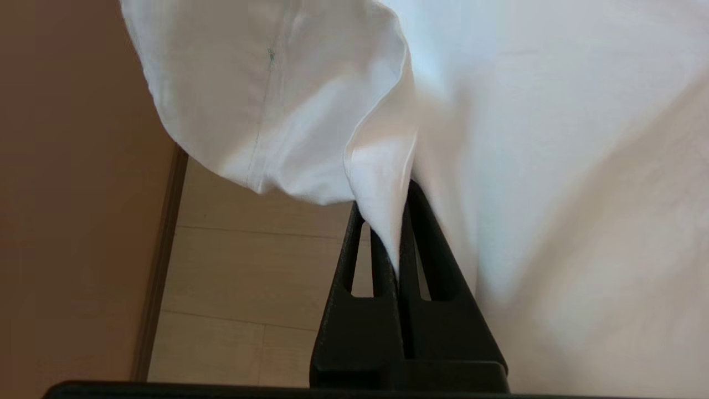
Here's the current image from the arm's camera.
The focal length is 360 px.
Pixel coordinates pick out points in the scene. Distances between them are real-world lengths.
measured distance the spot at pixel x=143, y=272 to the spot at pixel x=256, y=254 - 249 millimeters
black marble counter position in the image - Not in view
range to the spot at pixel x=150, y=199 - 798 millimeters
